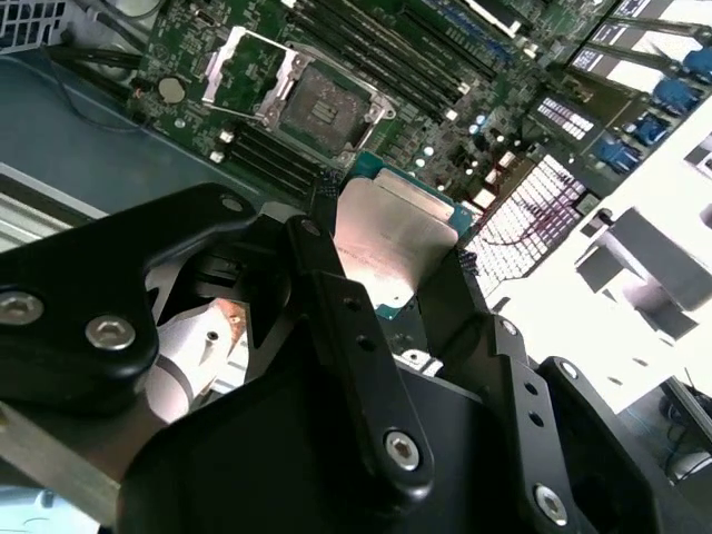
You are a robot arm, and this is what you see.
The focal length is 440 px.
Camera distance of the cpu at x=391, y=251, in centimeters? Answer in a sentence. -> In this image, the depth of the cpu at x=391, y=251 is roughly 14.9 cm.
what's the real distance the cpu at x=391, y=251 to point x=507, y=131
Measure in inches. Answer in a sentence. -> A string stretched from the cpu at x=391, y=251 to point x=507, y=131 would measure 10.9 in.
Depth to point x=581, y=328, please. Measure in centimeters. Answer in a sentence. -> The distance between the lens and point x=581, y=328 is 51.9 cm.
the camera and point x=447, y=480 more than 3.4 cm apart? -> yes
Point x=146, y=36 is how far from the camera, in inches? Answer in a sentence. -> The depth of point x=146, y=36 is 13.8 in.
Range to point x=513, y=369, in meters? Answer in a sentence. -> The camera sees point x=513, y=369 at a depth of 0.095 m.
